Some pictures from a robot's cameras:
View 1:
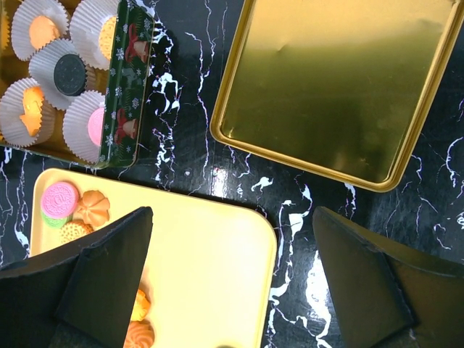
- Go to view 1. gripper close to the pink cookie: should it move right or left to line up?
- left
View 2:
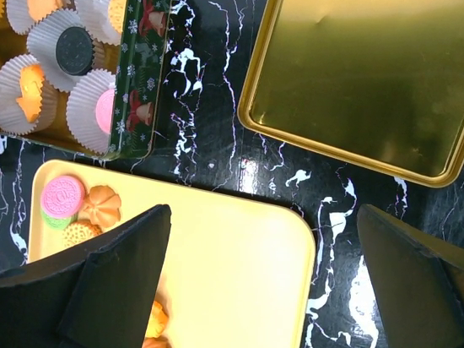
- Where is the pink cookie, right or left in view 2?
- left
